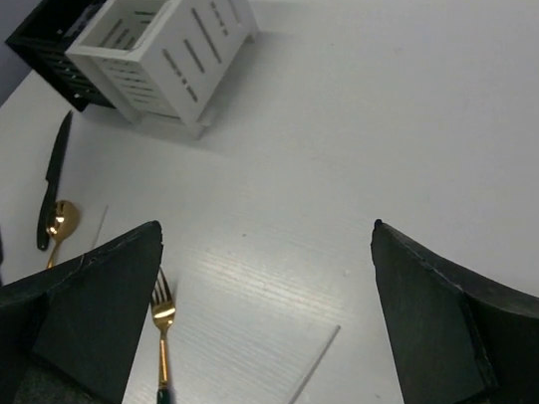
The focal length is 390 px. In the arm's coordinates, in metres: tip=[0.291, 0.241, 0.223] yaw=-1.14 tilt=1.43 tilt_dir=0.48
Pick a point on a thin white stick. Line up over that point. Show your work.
Thin white stick: pixel (294, 397)
Going straight down, the gripper lands at: (344, 334)
Error right in the picture ≈ -0.044 m
Error up in the picture ≈ -0.047 m
Picture right, in the arm's axes = (cos(yaw), sin(yaw)) = (cos(-1.14), sin(-1.14)) = (0.418, -0.909)
Picture up, in the arm's axes = (-sin(yaw), cos(yaw)) = (0.909, 0.418)
Move = error right * picture right + error up * picture up = -0.044 * (0.418, -0.909) + (-0.047) * (0.909, 0.418) = (-0.061, 0.020) m
Target = tip + move = (0.291, 0.241) + (-0.061, 0.020) = (0.230, 0.261) m
Length of the move = sqrt((-0.061)^2 + 0.020^2) = 0.064 m
Lined up to begin with (within 0.02 m)? 0.064 >= 0.02, so no
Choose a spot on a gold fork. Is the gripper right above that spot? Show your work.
Gold fork: pixel (163, 309)
Going straight down, the gripper lands at: (344, 334)
Error right in the picture ≈ -0.171 m
Error up in the picture ≈ 0.027 m
Picture right, in the arm's axes = (cos(yaw), sin(yaw)) = (cos(-1.14), sin(-1.14)) = (0.418, -0.909)
Picture up, in the arm's axes = (-sin(yaw), cos(yaw)) = (0.909, 0.418)
Move = error right * picture right + error up * picture up = -0.171 * (0.418, -0.909) + 0.027 * (0.909, 0.418) = (-0.047, 0.167) m
Target = tip + move = (0.291, 0.241) + (-0.047, 0.167) = (0.244, 0.408) m
Length of the move = sqrt((-0.047)^2 + 0.167^2) = 0.173 m
Lined up (within 0.02 m)? 0.173 >= 0.02, so no
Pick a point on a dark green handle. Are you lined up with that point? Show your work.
Dark green handle: pixel (163, 402)
Going straight down, the gripper lands at: (344, 334)
Error right in the picture ≈ -0.157 m
Error up in the picture ≈ -0.051 m
Picture right, in the arm's axes = (cos(yaw), sin(yaw)) = (cos(-1.14), sin(-1.14)) = (0.418, -0.909)
Picture up, in the arm's axes = (-sin(yaw), cos(yaw)) = (0.909, 0.418)
Move = error right * picture right + error up * picture up = -0.157 * (0.418, -0.909) + (-0.051) * (0.909, 0.418) = (-0.112, 0.121) m
Target = tip + move = (0.291, 0.241) + (-0.112, 0.121) = (0.179, 0.362) m
Length of the move = sqrt((-0.112)^2 + 0.121^2) = 0.165 m
Lined up (within 0.02 m)? 0.165 >= 0.02, so no
